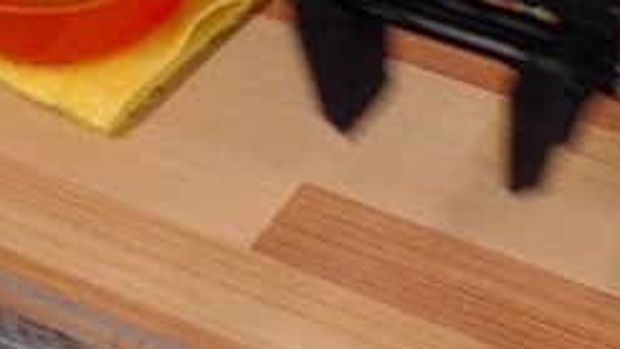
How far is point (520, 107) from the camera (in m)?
0.39
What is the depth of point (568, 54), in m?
0.38
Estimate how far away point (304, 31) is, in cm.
40.5
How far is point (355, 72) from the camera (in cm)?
42.1
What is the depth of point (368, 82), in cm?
43.1
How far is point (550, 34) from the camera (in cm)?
38.1
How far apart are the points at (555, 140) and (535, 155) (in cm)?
0.9
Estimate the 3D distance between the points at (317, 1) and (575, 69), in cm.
7.1
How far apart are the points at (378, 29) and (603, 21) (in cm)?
7.1
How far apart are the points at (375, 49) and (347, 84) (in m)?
0.02
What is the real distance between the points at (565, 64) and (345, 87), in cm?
7.2
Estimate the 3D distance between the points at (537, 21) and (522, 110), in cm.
2.3
